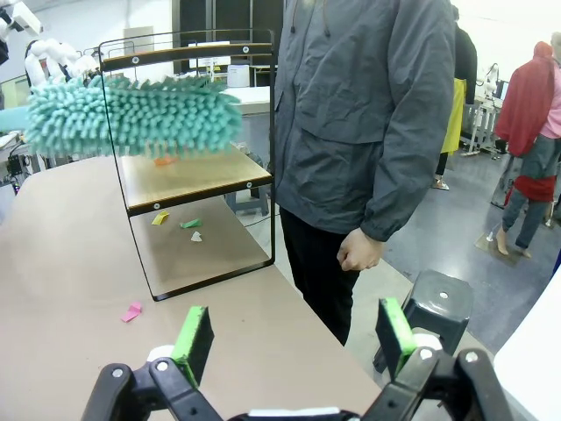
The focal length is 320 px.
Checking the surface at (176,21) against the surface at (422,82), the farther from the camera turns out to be the surface at (176,21).
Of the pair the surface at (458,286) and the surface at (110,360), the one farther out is the surface at (458,286).
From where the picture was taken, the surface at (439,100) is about forty-four centimetres away.
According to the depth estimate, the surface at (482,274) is one hundred sixty-six centimetres from the camera.
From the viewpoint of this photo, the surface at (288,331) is forty-one centimetres away.
